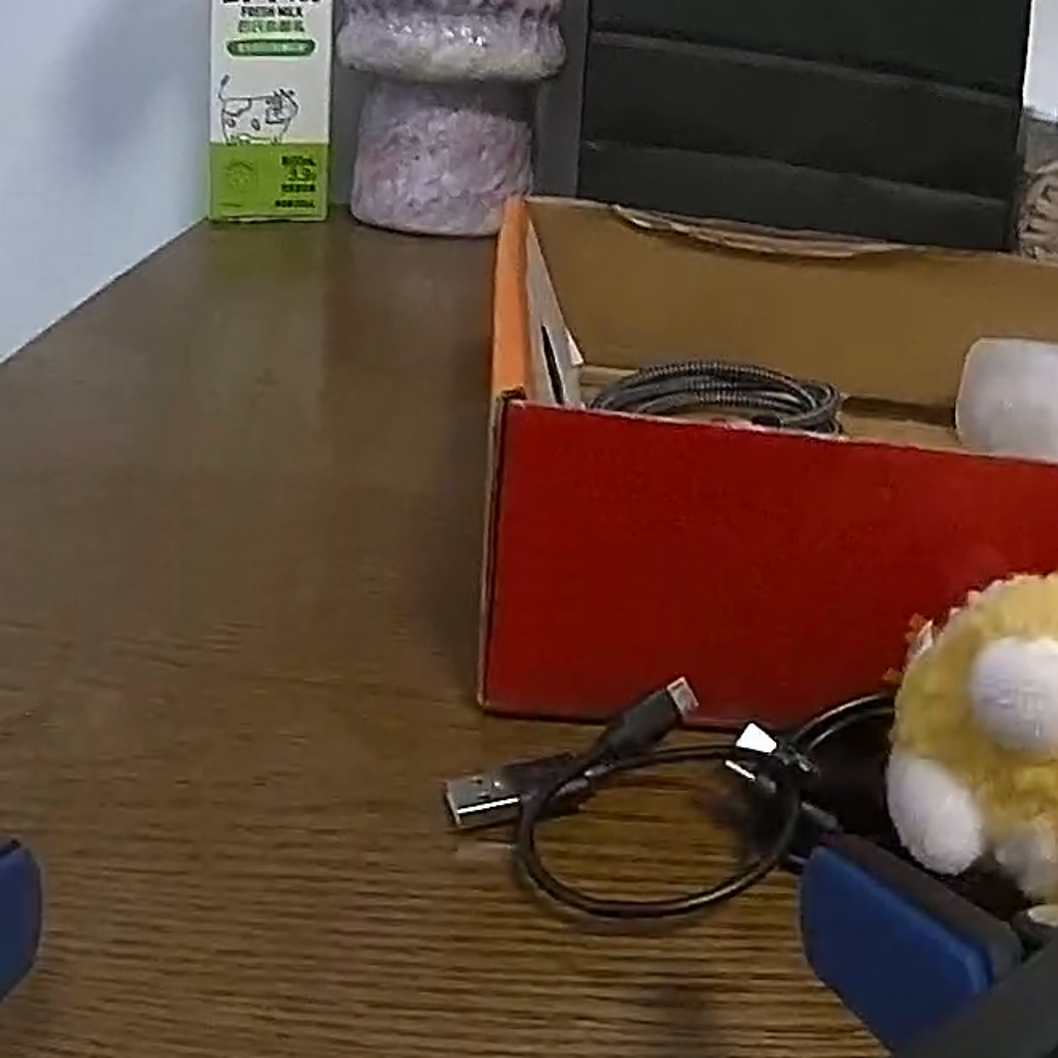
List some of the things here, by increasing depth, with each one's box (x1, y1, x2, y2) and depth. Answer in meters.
1. black USB cable: [445, 680, 892, 924]; 0.224 m
2. coiled black cable: [591, 360, 844, 432]; 0.423 m

